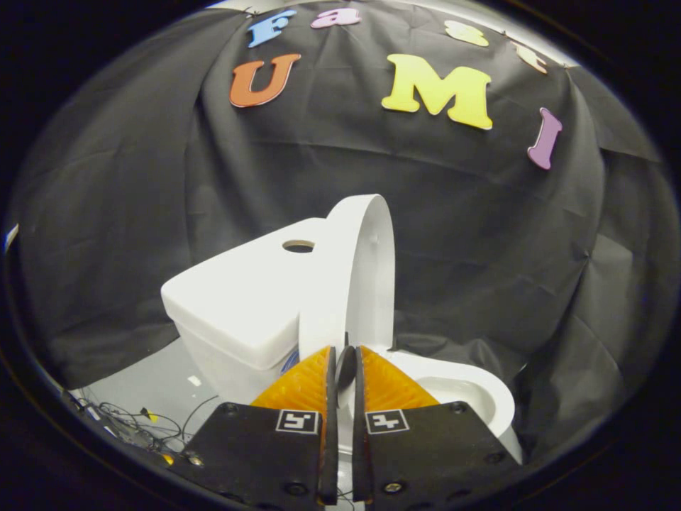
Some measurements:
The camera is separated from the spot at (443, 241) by 33.2 inches.
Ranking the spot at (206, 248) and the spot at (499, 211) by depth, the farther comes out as the spot at (206, 248).
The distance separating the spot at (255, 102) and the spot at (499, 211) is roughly 44.9 inches.
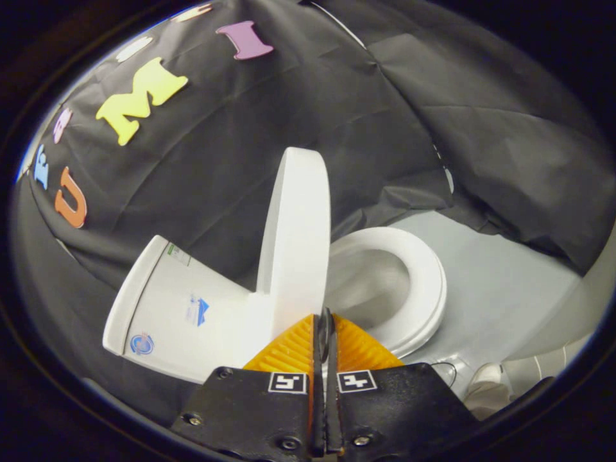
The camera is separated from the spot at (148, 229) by 31.7 inches.
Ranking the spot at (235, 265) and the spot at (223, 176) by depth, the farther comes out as the spot at (235, 265).
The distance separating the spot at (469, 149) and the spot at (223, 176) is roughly 37.4 inches.
